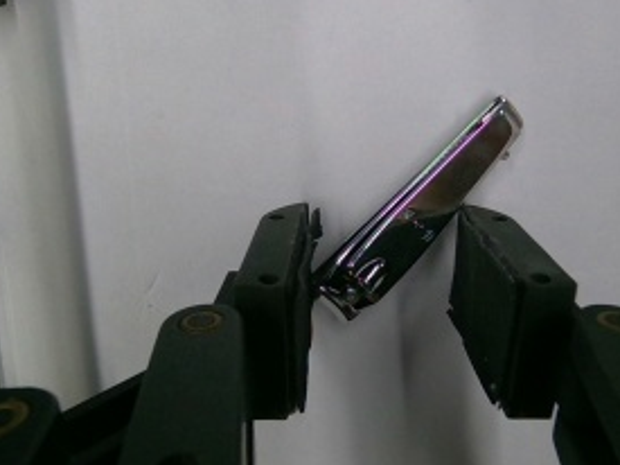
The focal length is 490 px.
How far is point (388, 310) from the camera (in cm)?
11.1
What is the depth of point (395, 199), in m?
0.104
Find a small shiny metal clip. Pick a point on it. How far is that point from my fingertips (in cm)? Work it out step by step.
Where the fingertips would meet: pixel (397, 257), depth ≈ 11.2 cm
Small shiny metal clip: pixel (375, 256), depth ≈ 10.1 cm
Ahead = object depth - fingertip depth = 10.1 - 11.2 = -1.1 cm
Right of the fingertips ≈ -0.6 cm
Down from the fingertips ≈ 0.0 cm
Straight-line distance = √(ahead² + right² + down²) = √((-1.1)² + (-0.6)² + 0.0²) = 1.3 cm
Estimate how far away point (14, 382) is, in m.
0.110
